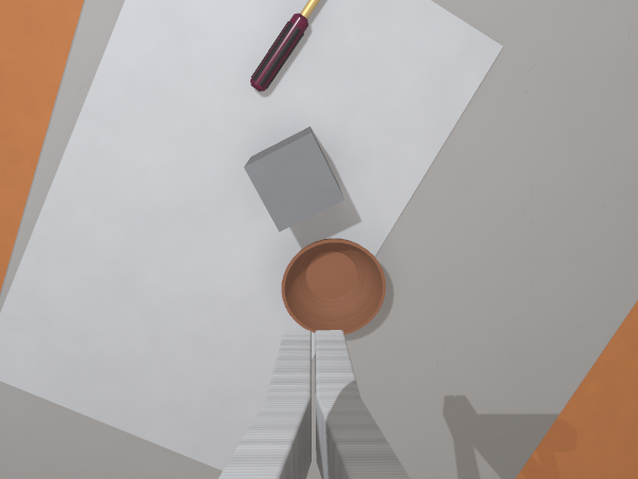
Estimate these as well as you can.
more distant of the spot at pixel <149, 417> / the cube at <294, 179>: The spot at pixel <149, 417>.
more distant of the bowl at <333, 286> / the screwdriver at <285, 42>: The bowl.
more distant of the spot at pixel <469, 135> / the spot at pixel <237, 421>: The spot at pixel <237, 421>.
